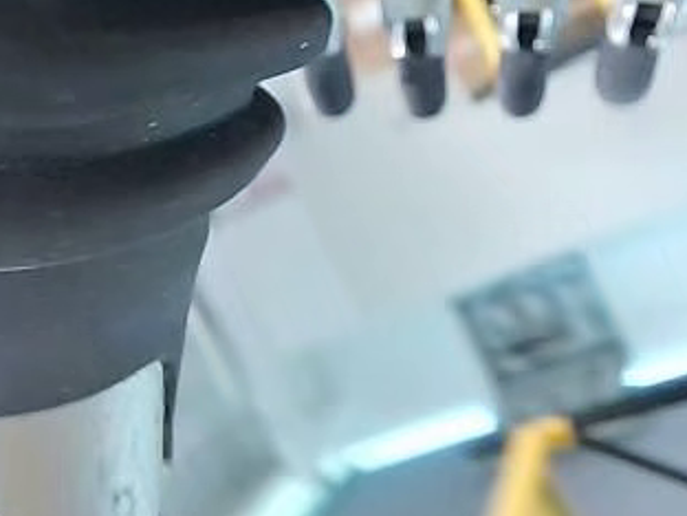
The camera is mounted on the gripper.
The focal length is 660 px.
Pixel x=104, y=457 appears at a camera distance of 4 inches.
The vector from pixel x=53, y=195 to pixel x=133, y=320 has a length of 1 inch.
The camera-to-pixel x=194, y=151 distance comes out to 3 inches.
